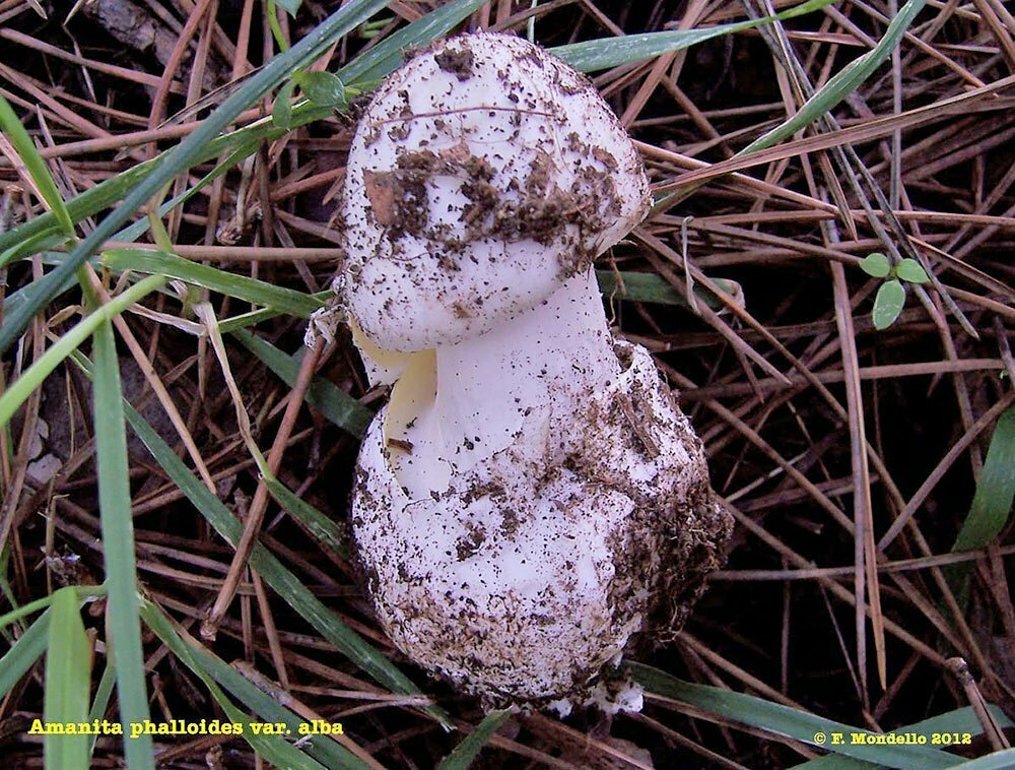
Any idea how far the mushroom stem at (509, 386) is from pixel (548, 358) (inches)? 0.3 in
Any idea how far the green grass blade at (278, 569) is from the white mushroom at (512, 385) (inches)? 2.1 in
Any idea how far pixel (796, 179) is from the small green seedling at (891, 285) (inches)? 1.2 in
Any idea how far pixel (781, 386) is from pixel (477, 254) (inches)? 3.0 in
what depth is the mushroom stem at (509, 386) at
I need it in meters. 0.173 m
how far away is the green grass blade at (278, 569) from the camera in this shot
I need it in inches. 7.8 in
